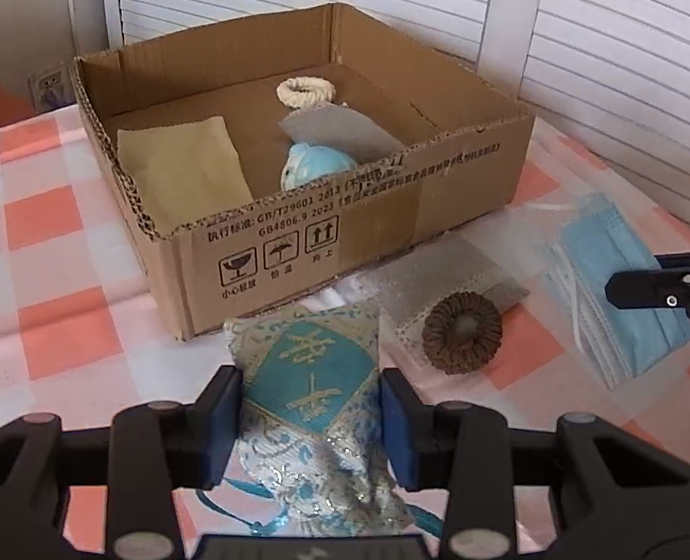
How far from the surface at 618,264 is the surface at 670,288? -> 3.6 centimeters.
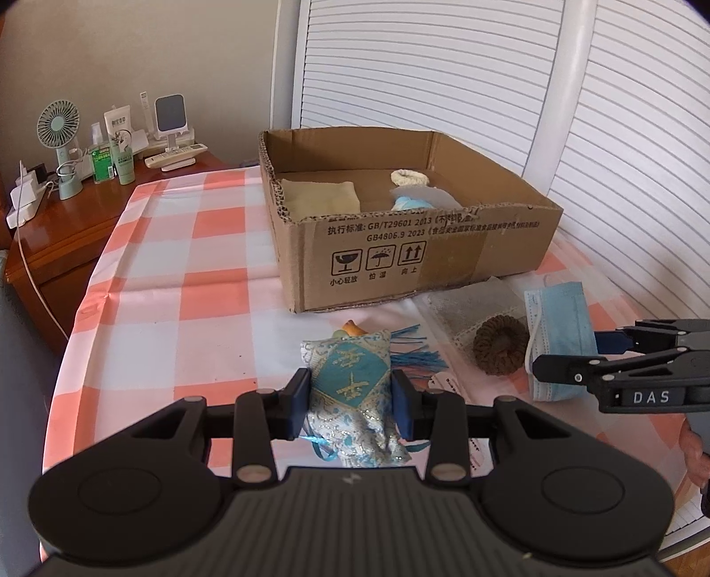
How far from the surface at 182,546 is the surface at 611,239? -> 55.8 centimeters.
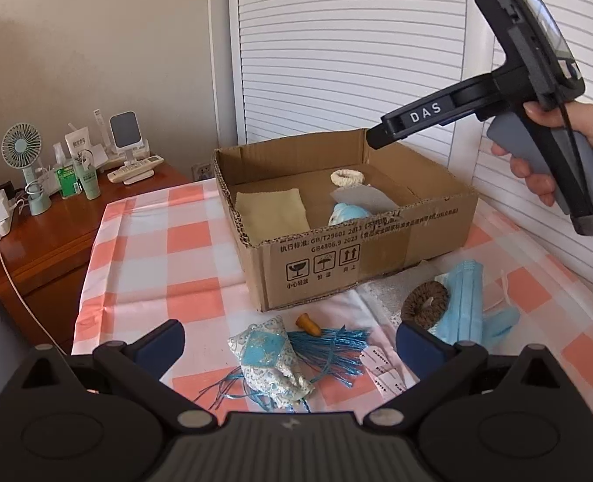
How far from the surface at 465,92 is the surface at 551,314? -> 25.3 centimeters.
